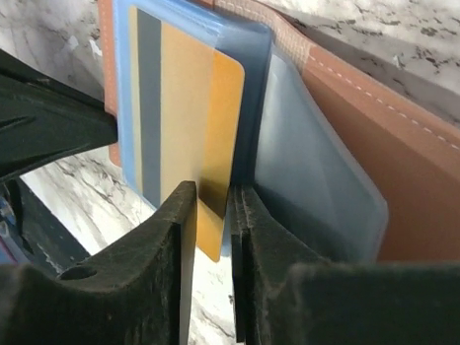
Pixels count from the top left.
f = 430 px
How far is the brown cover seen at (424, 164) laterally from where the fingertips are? 2.1 inches to the right
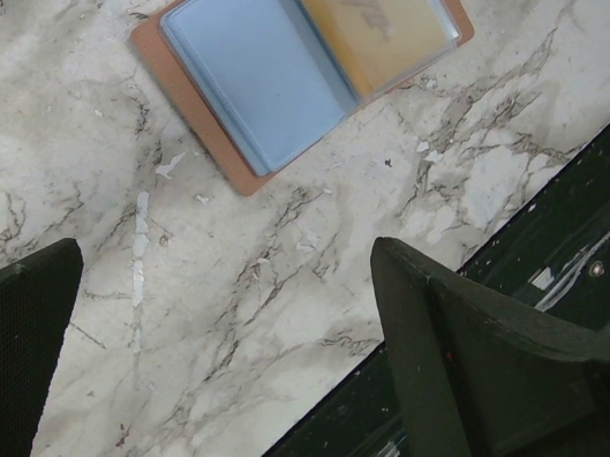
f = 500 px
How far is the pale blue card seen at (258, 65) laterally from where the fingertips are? 0.5 inches to the right
